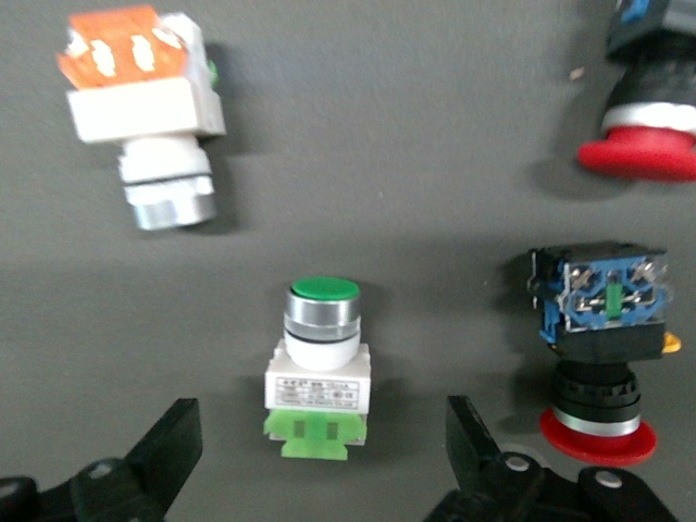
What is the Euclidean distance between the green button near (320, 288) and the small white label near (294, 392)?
3.7 centimetres
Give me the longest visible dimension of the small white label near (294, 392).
2.9 centimetres
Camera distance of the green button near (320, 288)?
15.1 centimetres
